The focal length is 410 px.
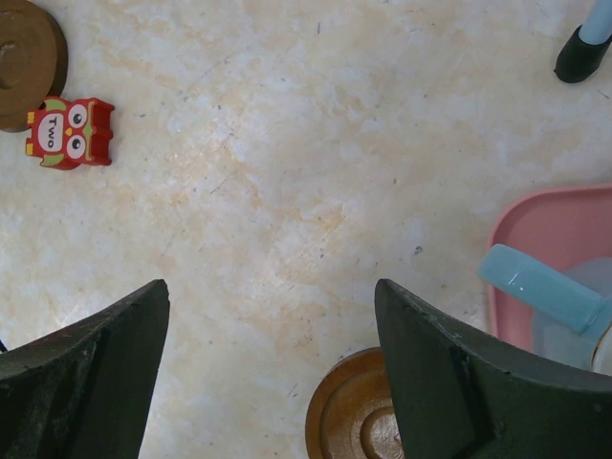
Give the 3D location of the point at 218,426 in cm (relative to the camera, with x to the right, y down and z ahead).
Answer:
(-6.2, 13.9, 28.5)

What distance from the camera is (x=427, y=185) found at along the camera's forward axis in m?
0.253

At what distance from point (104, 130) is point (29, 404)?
0.284 m

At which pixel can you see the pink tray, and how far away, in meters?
[585, 215], 0.231 meters

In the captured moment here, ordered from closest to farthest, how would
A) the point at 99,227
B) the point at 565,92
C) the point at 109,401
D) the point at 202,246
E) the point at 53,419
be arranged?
the point at 53,419, the point at 109,401, the point at 565,92, the point at 202,246, the point at 99,227

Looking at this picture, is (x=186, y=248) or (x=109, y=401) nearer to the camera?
(x=109, y=401)

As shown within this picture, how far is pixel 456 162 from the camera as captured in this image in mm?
249

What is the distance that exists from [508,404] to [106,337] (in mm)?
81

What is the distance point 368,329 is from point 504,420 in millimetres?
196

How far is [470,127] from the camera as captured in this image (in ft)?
0.813

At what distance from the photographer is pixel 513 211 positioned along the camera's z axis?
239 millimetres

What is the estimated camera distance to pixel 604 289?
149 millimetres

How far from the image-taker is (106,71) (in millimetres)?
314

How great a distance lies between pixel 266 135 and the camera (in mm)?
280

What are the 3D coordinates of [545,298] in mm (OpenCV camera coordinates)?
(81, 24, 144)

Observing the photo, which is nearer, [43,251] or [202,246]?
[202,246]

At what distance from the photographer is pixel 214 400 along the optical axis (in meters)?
0.286

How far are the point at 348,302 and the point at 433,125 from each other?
0.120 m
